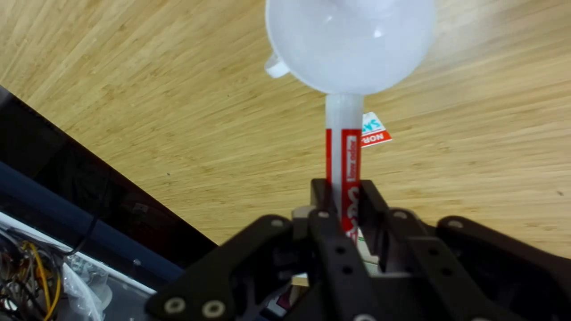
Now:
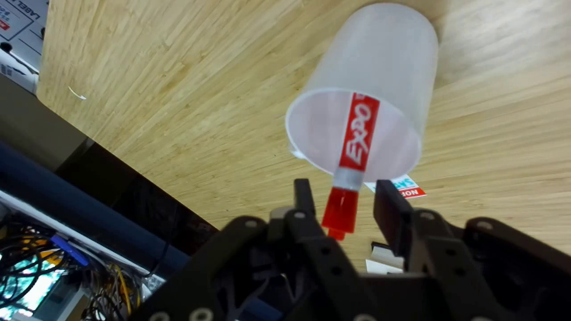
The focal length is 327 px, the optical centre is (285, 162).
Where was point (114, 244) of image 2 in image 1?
[29, 216]
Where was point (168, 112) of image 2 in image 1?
[97, 37]
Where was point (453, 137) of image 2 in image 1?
[430, 63]
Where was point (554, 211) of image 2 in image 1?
[517, 152]
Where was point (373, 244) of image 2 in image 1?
hidden
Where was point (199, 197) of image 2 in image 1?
[135, 159]
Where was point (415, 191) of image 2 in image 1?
[381, 135]
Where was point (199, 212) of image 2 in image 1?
[135, 180]
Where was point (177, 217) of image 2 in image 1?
[110, 197]
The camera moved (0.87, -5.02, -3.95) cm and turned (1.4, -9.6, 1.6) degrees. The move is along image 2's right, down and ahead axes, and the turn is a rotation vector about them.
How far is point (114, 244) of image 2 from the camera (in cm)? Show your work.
Same point in image 1: (29, 216)
Lens distortion: small
With the camera's turn undone = (29, 216) rotated by (-1.4, 9.6, -1.6) degrees = (108, 224)
Shift in y = 224 − 244 = -20 px
Pixels from centre = 224 − 162 = 62 px
Depth = (focal length × move down − pixels from centre × move ahead) / shift = (327 × (-5.02) − 62 × (-3.95)) / (-20) = (-1641.54 − (-244.9)) / (-20) = -1396.64 / (-20) = 69.8 cm
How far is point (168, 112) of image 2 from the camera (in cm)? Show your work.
Same point in image 1: (97, 37)
Lens distortion: small
With the camera's turn undone = (97, 37) rotated by (-1.4, 9.6, -1.6) degrees = (162, 59)
Shift in y = 59 − 112 = -53 px
Pixels from centre = 59 − 162 = -103 px
Depth = (focal length × move down − pixels from centre × move ahead) / shift = (327 × (-5.02) − (-103) × (-3.95)) / (-53) = (-1641.54 − 406.85) / (-53) = -2048.39 / (-53) = 38.6 cm
